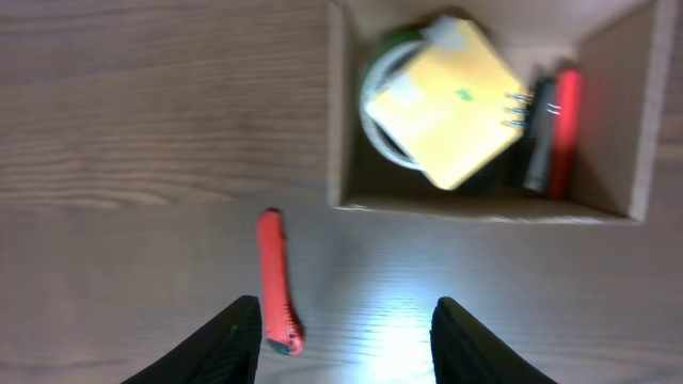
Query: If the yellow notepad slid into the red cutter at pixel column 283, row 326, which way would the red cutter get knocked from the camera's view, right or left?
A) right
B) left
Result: B
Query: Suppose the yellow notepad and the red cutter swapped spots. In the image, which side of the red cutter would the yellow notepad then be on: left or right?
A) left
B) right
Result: A
